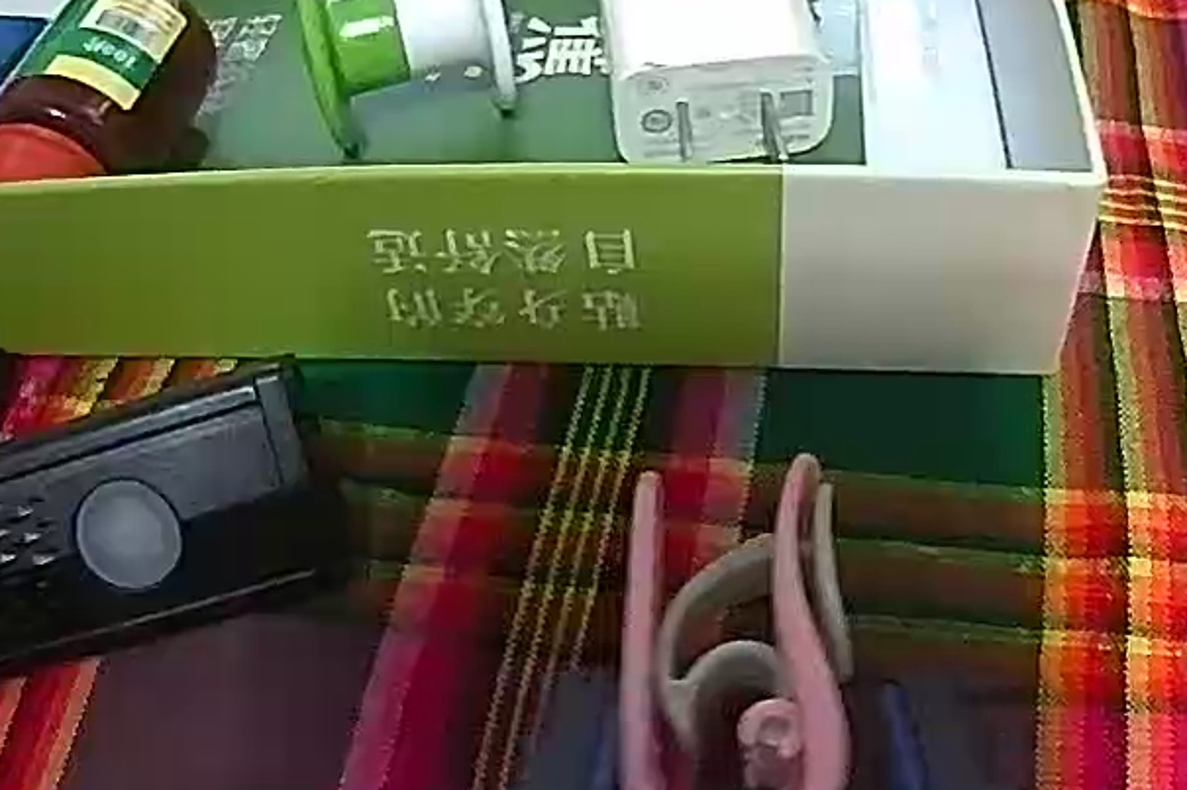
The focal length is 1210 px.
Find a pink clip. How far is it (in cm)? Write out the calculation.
Location: (797, 669)
Opposite edges: (620, 686), (840, 686)
Size in the image = 840 - 620 = 220 px
True size ≈ 2.1 cm
Depth = focal length × true size / size in the image = 1210 × 2.1 / 220 = 11.6 cm
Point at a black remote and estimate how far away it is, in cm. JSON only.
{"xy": [175, 510], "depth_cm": 12.3}
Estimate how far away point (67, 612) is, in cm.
12.1
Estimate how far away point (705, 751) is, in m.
0.120
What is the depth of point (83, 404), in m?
0.158
